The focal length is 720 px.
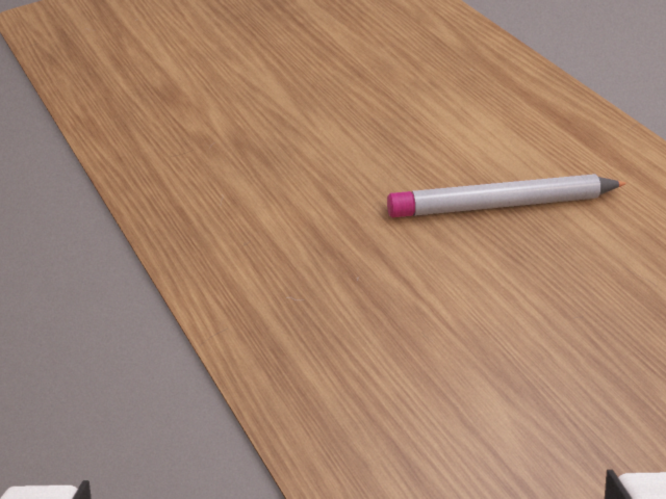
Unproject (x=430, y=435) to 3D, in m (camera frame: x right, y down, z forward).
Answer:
(0.033, 0.064, 0.247)

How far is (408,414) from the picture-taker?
0.827ft

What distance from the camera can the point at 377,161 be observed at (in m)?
0.340

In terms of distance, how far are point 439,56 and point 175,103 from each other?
0.146m

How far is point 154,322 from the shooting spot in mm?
282

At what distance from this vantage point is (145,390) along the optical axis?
0.262 metres

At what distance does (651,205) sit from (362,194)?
0.130 metres

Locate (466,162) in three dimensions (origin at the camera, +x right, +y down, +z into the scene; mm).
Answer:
(63, -41, 339)

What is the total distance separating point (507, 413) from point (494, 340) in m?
0.031

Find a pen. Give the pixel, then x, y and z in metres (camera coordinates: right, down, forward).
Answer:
[498, 194], at (0.072, -0.024, 0.311)

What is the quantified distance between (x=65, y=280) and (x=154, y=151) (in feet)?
0.266

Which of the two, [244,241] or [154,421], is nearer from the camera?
[154,421]

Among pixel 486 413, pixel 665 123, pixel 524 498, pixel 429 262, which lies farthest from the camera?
pixel 665 123

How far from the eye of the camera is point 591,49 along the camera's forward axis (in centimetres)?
40.6

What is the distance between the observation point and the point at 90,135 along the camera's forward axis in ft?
1.161

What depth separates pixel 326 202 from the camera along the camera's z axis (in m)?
0.322

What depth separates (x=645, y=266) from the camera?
0.296 meters

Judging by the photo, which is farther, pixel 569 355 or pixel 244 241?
pixel 244 241
